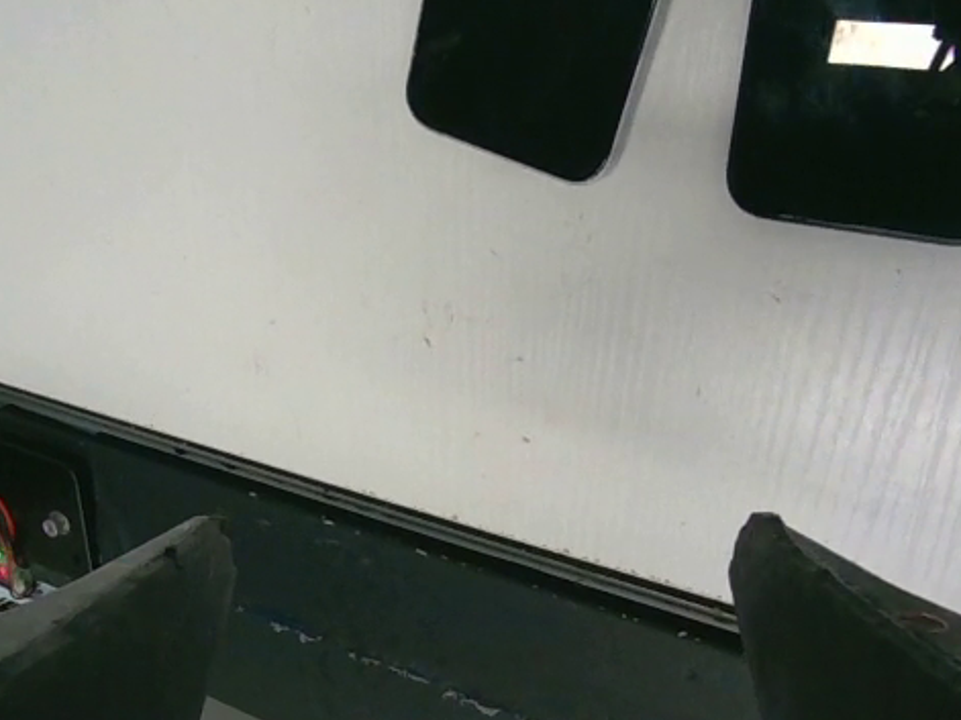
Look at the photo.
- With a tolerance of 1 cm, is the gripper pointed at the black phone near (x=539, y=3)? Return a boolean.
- false
